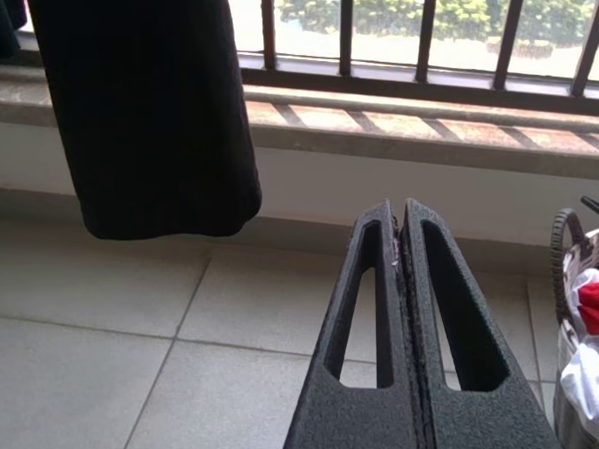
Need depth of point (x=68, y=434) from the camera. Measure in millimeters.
About 860 millimeters.
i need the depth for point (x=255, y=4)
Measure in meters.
About 0.945 meters.
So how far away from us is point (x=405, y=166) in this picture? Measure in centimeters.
About 93.1 centimeters.
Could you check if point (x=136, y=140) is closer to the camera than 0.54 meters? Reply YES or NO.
YES.
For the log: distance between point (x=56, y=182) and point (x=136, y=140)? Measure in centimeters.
About 86.1 centimeters.
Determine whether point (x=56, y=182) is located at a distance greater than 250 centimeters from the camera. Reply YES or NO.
NO.
